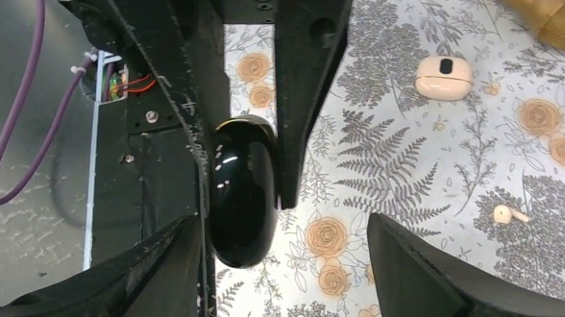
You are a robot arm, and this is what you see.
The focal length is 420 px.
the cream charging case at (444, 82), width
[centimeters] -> 5.2 centimeters
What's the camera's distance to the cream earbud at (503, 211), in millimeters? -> 370 millimeters
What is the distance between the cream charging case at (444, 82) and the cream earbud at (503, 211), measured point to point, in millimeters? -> 136 millimeters
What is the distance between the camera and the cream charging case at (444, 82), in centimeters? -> 40.8 centimeters
